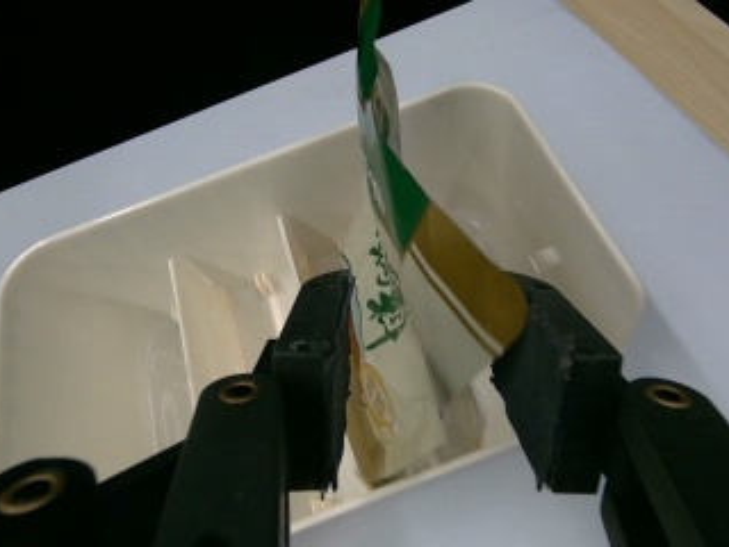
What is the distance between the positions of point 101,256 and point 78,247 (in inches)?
0.44

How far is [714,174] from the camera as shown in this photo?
0.281 m

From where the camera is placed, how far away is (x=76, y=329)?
24.2cm

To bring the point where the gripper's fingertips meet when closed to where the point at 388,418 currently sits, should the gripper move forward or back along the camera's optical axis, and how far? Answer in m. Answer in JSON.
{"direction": "forward", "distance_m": 0.075}

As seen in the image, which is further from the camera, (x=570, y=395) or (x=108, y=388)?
(x=108, y=388)

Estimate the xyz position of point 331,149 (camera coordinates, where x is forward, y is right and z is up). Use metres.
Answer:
(0.224, -0.015, 0.056)

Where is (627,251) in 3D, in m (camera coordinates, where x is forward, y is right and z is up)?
(0.269, 0.145, 0.012)

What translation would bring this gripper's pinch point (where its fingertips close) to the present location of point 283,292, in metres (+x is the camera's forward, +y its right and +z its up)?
(0.177, -0.058, -0.005)

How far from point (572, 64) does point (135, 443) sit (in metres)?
0.361

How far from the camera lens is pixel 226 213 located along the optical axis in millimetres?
236

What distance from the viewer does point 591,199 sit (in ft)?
0.951

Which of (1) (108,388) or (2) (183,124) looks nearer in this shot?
(1) (108,388)

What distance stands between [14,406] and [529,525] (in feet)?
0.712

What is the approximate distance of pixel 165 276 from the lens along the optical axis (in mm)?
260

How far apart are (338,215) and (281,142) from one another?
0.406 feet

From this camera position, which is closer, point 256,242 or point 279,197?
point 279,197

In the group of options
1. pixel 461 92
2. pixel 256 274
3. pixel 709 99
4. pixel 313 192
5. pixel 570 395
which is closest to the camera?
pixel 570 395

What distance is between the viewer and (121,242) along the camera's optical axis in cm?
23.1

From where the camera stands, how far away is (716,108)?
33.0 cm

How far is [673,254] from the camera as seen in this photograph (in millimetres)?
263

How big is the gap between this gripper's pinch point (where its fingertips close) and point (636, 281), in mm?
96

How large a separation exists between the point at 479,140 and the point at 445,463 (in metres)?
0.149

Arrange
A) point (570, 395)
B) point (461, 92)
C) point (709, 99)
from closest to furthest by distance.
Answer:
point (570, 395) < point (461, 92) < point (709, 99)

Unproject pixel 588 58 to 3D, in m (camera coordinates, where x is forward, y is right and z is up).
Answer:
(0.342, 0.157, 0.151)

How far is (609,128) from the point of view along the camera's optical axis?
1.018 ft

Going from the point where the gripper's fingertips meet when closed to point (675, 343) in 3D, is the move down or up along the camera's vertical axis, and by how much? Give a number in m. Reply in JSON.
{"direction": "down", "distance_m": 0.028}

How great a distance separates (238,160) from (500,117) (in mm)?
202
